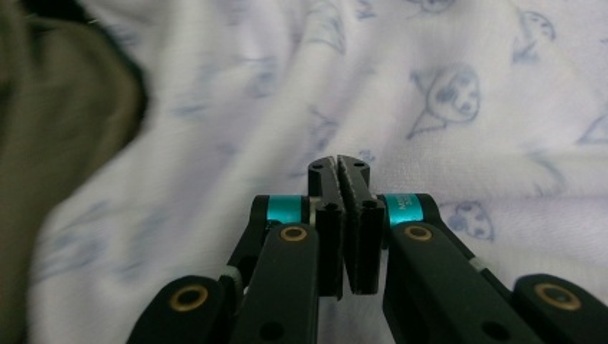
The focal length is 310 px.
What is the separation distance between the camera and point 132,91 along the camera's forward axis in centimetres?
25.1

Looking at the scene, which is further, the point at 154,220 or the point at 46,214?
the point at 46,214

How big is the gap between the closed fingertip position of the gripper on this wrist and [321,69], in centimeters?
7.0

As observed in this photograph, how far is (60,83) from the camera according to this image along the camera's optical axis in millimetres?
207

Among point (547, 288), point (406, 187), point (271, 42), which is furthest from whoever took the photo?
point (271, 42)

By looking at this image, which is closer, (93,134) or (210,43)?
(210,43)

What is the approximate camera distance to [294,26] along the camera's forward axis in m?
0.17

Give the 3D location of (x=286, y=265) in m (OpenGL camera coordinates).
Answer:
(-0.003, -0.019, -0.062)

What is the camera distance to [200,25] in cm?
17.0

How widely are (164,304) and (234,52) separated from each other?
139 mm

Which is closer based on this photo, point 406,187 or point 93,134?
point 406,187

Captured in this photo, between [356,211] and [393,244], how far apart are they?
0.55 inches

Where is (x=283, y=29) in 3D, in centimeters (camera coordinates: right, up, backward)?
(-1.1, 7.7, -16.7)

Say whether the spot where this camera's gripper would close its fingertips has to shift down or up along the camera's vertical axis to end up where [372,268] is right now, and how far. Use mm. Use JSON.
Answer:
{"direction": "down", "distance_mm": 20}

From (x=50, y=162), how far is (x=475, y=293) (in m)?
0.23

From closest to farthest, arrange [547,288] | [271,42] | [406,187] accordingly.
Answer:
[547,288]
[406,187]
[271,42]

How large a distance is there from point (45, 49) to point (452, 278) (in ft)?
0.92

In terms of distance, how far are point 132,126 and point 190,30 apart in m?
0.11

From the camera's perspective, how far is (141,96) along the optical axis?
25.9cm

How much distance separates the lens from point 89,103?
218 millimetres

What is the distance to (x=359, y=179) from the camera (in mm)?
94

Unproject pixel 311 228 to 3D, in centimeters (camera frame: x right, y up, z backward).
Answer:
(0.2, -1.4, -7.4)

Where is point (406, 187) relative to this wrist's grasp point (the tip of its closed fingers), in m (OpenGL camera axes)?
(0.037, 0.000, -0.027)

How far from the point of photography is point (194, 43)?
0.17 metres

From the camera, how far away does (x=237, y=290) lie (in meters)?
0.07

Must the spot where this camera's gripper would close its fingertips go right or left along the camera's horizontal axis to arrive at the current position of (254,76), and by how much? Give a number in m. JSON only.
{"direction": "left", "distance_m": 0.034}

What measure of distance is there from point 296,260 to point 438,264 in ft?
0.09
